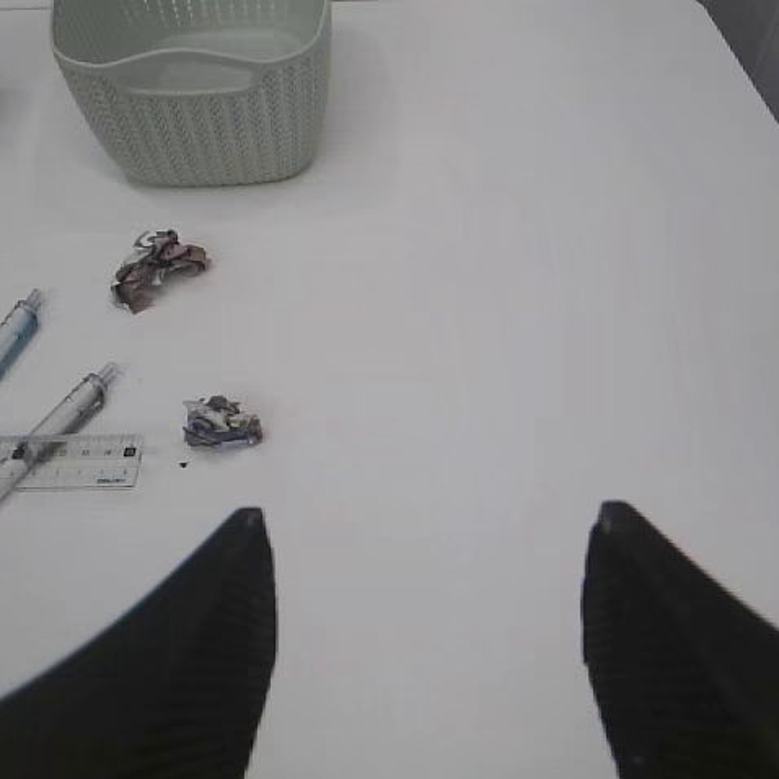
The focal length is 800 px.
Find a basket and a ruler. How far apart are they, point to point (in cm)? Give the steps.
Basket: at (196, 90), depth ≈ 43.5 cm
Ruler: at (83, 460), depth ≈ 37.7 cm
Difference across the image ≈ 19.6 cm
Depth difference = 43.5 - 37.7 = 5.8 cm
Distance = sqrt(difference across the image^2 + depth difference^2) = sqrt(19.6^2 + 5.8^2) = 20.4 cm
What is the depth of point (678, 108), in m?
0.57
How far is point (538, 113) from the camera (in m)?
0.56
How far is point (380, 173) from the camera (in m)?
0.52
